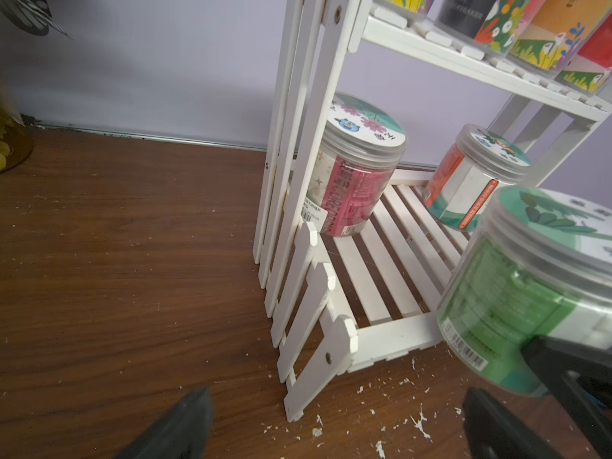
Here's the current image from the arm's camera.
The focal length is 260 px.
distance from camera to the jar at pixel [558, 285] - 4.0 inches
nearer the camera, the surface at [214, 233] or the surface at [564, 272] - the surface at [564, 272]
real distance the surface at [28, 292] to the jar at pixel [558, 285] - 16.6 inches
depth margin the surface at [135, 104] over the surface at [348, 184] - 11.6 inches
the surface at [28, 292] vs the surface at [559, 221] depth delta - 6.2 inches
